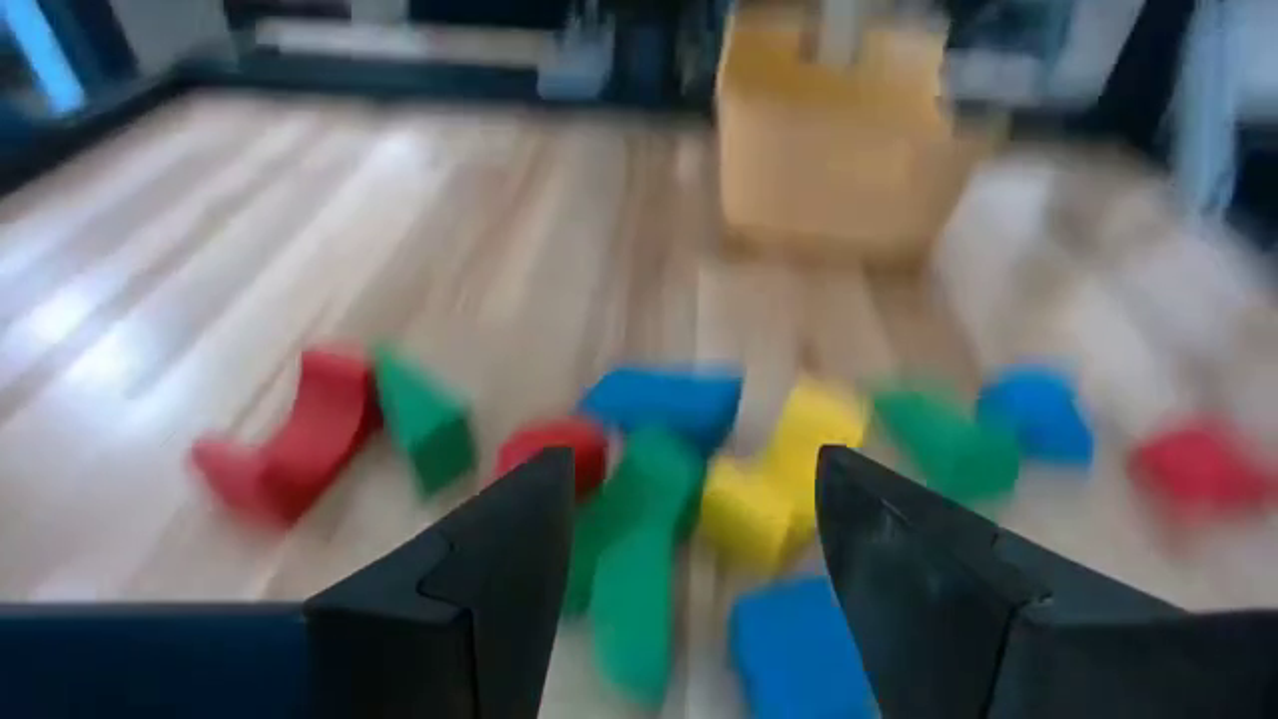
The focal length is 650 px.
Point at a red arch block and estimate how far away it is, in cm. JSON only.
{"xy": [272, 478], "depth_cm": 20.3}
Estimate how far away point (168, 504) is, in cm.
22.0
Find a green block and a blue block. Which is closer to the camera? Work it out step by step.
Green block: pixel (424, 410), depth ~ 21.8 cm
Blue block: pixel (675, 398), depth ~ 24.4 cm
Depths: 21.8 < 24.4
Closer to the camera: green block
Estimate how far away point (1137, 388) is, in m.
0.285
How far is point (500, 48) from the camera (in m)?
0.582
